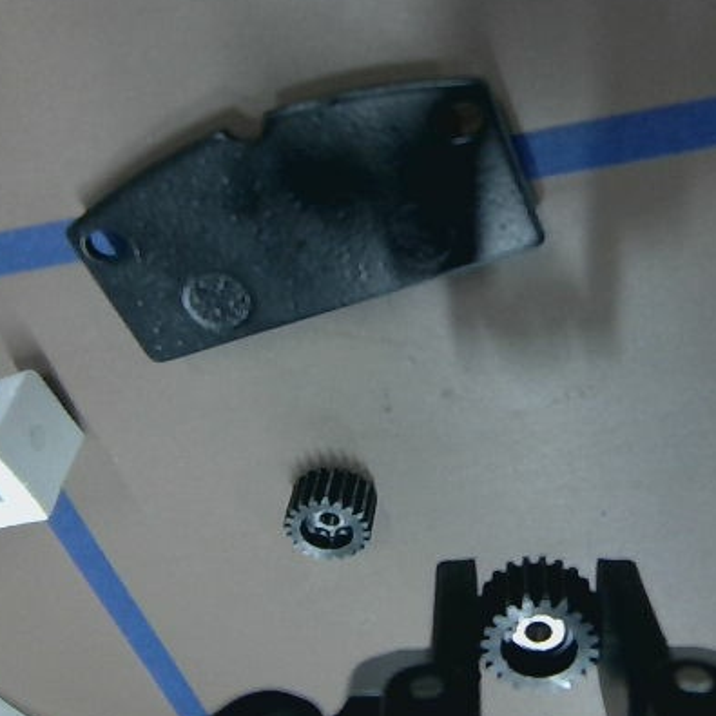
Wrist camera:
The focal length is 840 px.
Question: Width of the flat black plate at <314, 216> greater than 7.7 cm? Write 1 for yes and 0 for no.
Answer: 0

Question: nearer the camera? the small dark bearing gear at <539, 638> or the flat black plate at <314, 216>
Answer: The small dark bearing gear

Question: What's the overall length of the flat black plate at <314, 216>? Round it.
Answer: Approx. 9 cm

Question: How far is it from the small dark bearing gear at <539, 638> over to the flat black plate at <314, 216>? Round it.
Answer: Approx. 9 cm

